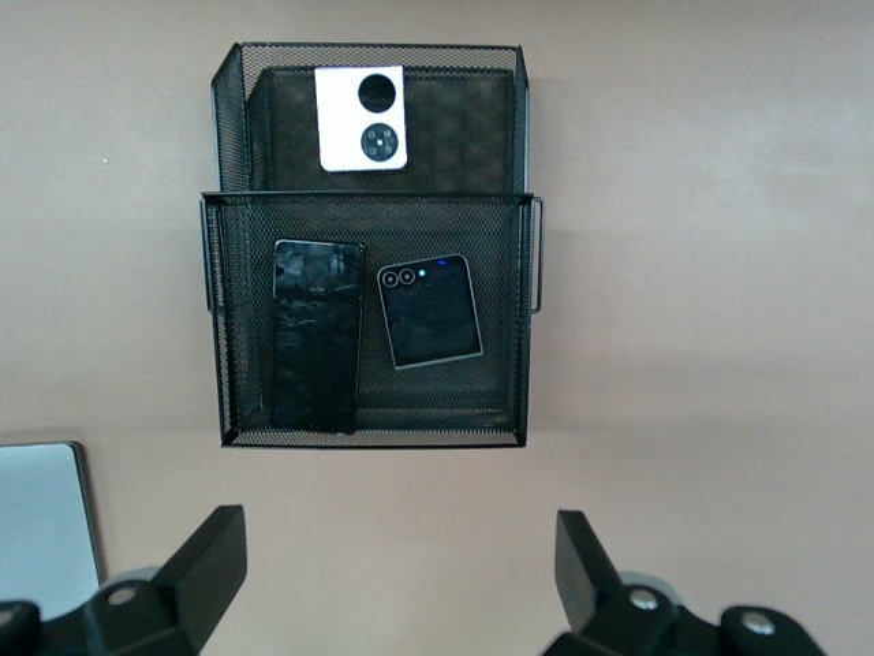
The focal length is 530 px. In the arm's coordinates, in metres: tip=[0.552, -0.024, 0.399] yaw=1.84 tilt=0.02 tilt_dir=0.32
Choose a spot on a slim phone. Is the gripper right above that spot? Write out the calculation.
Slim phone: at (317, 332)
Spot straight below the gripper: (423, 360)
Offset right in the image: about -0.085 m
Offset up in the image: about 0.023 m
Image right, in the arm's axes = (cos(yaw), sin(yaw)) = (cos(1.84), sin(1.84)) = (-0.266, 0.964)
Image up, in the arm's axes = (-sin(yaw), cos(yaw)) = (-0.964, -0.266)
Move = offset right * image right + offset up * image up = -0.085 * (-0.266, 0.964) + 0.023 * (-0.964, -0.266) = (0.000, -0.088) m
Goal = tip + move = (0.552, -0.024) + (0.000, -0.088) = (0.552, -0.112) m
Length of the move = sqrt(0.000^2 + (-0.088)^2) = 0.088 m
Lined up (within 0.02 m)? 0.088 >= 0.02, so no
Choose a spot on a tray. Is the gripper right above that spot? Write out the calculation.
Tray: at (370, 425)
Spot straight below the gripper: (423, 360)
Offset right in the image: about -0.046 m
Offset up in the image: about -0.059 m
Image right, in the arm's axes = (cos(yaw), sin(yaw)) = (cos(1.84), sin(1.84)) = (-0.266, 0.964)
Image up, in the arm's axes = (-sin(yaw), cos(yaw)) = (-0.964, -0.266)
Move = offset right * image right + offset up * image up = -0.046 * (-0.266, 0.964) + (-0.059) * (-0.964, -0.266) = (0.069, -0.029) m
Goal = tip + move = (0.552, -0.024) + (0.069, -0.029) = (0.621, -0.053) m
Length of the move = sqrt(0.069^2 + (-0.029)^2) = 0.075 m
Lined up (within 0.02 m)? 0.075 >= 0.02, so no
